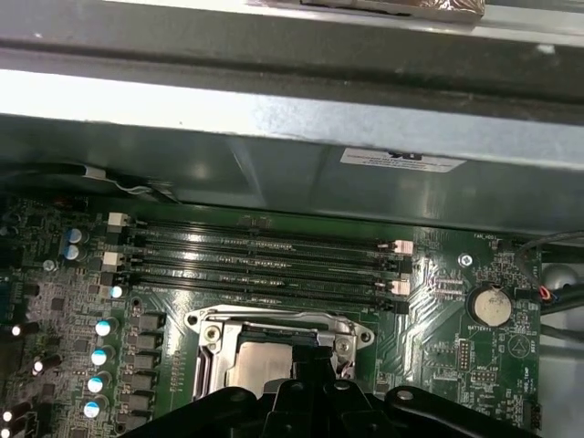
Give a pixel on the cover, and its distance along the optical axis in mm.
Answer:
(208, 337), 189 mm

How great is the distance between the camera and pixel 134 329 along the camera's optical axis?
0.638 ft

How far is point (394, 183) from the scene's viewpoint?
4.84 inches

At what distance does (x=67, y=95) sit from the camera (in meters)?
0.053

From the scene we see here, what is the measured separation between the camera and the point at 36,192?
0.579 ft

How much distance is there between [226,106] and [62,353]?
0.201 meters

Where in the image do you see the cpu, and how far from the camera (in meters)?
(260,366), 0.186 meters

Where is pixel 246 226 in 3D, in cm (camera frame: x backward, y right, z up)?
(-20.0, -2.4, -0.2)

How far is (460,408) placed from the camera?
0.101 m

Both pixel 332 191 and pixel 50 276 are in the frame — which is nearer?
pixel 332 191

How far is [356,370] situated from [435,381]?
0.044 metres

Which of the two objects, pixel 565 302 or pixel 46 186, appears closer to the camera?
pixel 46 186

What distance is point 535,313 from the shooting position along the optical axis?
0.198 meters

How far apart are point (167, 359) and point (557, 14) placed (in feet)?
1.078

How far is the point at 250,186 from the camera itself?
0.483 feet

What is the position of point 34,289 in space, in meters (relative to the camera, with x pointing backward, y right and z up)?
(-0.196, -0.140, -0.036)

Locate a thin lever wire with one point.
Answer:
[275, 316]

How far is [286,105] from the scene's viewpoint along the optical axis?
2.10 inches

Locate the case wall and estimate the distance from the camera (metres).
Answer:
(275, 137), 0.053 metres

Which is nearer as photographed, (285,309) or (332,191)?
(332,191)

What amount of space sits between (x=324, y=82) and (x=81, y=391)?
0.696 feet
